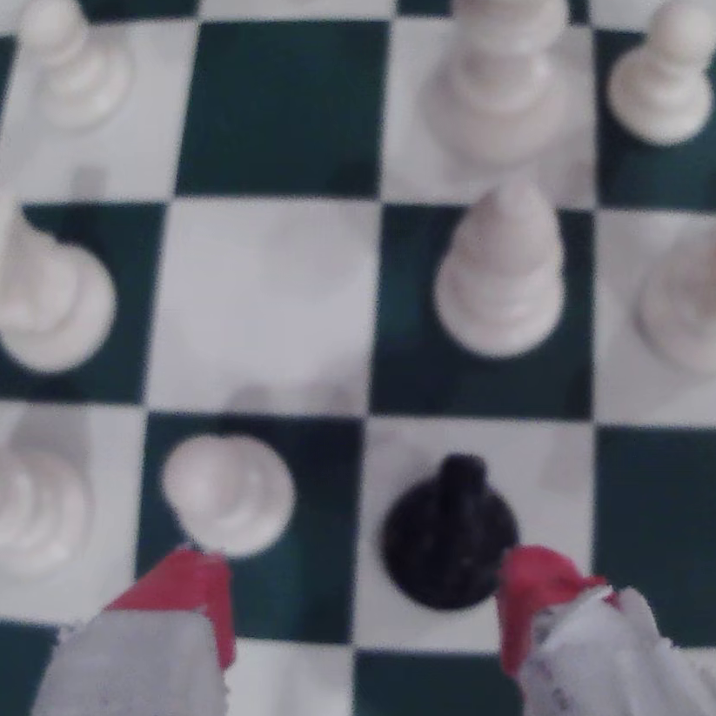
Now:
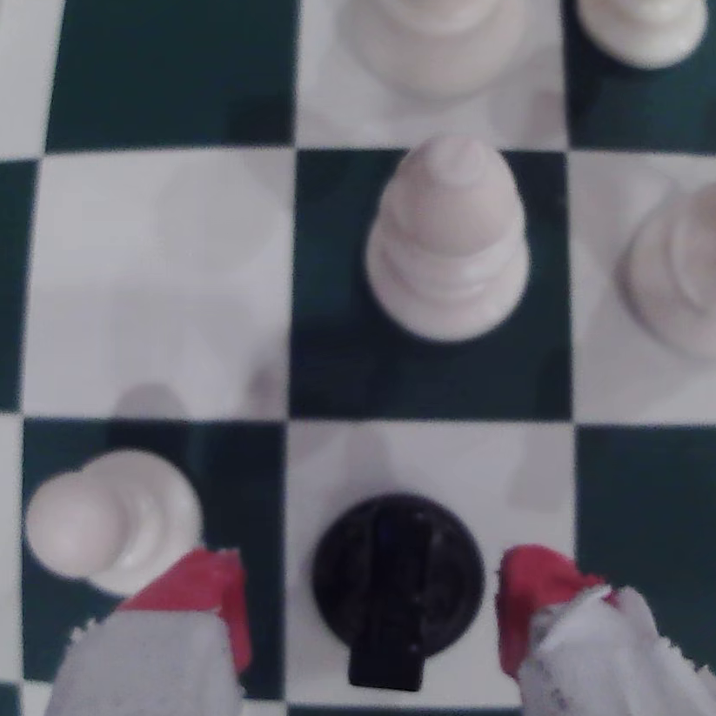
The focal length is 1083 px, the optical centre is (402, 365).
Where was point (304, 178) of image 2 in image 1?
[388, 227]
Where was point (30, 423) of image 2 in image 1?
[153, 415]
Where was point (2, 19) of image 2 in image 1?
[131, 85]
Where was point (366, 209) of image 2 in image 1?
[436, 251]
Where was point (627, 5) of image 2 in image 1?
[647, 93]
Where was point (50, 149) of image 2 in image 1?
[179, 193]
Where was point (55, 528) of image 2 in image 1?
[194, 476]
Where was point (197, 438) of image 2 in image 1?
[293, 429]
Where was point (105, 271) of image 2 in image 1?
[222, 294]
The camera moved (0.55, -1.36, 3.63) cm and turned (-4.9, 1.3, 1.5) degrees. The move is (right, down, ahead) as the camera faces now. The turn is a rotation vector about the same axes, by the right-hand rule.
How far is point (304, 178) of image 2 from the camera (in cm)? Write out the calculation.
Match in image 1: (388, 227)
Lens distortion: small
Corrected for the turn = (388, 227) rotated by (4.9, -1.3, -1.5) degrees = (358, 132)
Disparity in x = 358 - 304 = 54 px
Pixels from centre = 358 - 402 = -44 px
Depth = (focal length * move right - pixels from centre * move ahead) / disparity = (1083 * 0.55 - (-44) * 3.63) / 54 = (595.65 - (-159.72)) / 54 = 755.37 / 54 = 14.0 cm
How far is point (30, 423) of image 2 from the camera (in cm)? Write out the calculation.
Match in image 1: (153, 415)
Lens distortion: too large to triangulate
Depth by eye: about 14.0 cm
